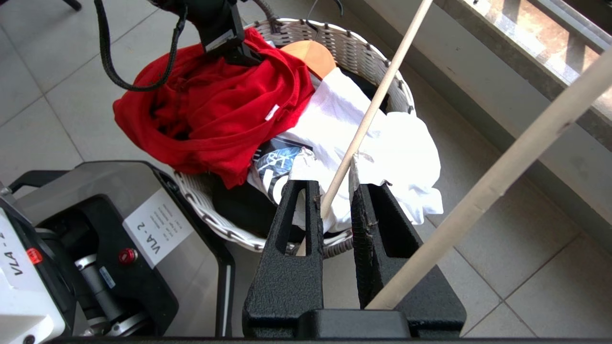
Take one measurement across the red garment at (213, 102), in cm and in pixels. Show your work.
True span ≈ 20.4 cm
Endpoints: (161, 161), (267, 43)
Span in pixels = √((267 − 161)² + (161 − 43)²) = 159 px
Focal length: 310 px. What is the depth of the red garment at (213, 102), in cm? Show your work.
Depth = focal length × true span ÷ span in pixels = 310 × 20.4 ÷ 159 = 39.8 cm
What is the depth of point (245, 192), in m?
0.453
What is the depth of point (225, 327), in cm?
49.0
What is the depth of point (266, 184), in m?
0.408
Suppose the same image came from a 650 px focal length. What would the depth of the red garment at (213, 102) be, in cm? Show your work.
Depth = focal length × true span ÷ span in pixels = 650 × 20.4 ÷ 159 = 83.4 cm
